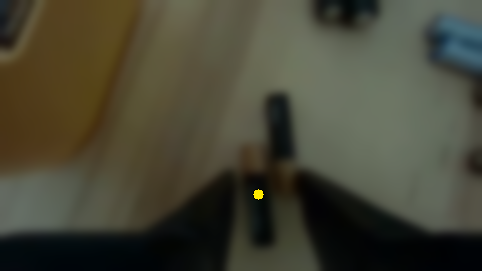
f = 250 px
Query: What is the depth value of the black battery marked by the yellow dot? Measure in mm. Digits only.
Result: 103
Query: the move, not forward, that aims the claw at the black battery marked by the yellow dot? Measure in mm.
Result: 3 left, 2 down
